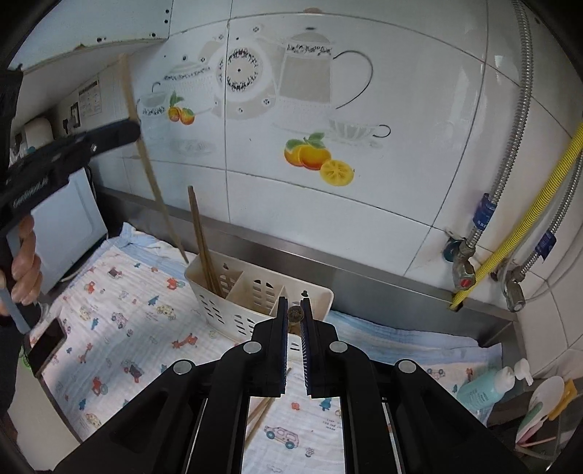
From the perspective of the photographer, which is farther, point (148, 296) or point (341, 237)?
point (148, 296)

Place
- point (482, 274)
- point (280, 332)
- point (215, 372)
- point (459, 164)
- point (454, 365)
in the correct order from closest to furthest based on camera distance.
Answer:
point (215, 372) → point (280, 332) → point (459, 164) → point (482, 274) → point (454, 365)

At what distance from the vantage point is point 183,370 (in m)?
0.063

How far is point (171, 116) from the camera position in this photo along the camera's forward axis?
0.993ft

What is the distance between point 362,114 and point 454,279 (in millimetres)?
247

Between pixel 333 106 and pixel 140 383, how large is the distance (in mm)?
509

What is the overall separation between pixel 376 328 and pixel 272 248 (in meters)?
0.255

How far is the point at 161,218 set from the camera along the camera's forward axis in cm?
44.8

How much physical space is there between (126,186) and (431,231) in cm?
69.0

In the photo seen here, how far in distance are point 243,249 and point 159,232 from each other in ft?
0.823

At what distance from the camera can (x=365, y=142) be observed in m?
0.246

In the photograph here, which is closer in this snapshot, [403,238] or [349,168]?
[349,168]

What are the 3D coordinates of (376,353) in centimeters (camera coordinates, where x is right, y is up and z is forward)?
(15.6, -19.3, 35.6)

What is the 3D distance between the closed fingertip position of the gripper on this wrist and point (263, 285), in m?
0.199

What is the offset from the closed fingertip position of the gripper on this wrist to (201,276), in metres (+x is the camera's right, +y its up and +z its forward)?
(-0.131, -0.006, 0.179)

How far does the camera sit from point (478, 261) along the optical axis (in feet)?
0.903

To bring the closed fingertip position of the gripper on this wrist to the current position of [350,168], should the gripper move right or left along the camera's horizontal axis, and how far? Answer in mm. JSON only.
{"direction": "right", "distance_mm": 78}

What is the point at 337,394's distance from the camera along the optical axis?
0.219ft

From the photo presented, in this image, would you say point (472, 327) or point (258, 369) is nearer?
point (258, 369)

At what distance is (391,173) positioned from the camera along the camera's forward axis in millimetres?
258

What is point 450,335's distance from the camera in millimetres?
361

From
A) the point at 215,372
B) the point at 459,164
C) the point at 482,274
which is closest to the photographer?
the point at 215,372

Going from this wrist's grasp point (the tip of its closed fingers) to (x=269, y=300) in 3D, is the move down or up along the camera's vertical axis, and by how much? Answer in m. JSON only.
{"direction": "down", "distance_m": 0.045}

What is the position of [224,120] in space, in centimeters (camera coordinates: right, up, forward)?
(-10.0, 19.0, 28.6)

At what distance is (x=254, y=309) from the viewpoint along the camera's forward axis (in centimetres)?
36.4

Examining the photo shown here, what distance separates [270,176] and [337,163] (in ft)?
0.343

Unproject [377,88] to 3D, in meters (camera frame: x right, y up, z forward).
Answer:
(0.100, 0.185, 0.197)
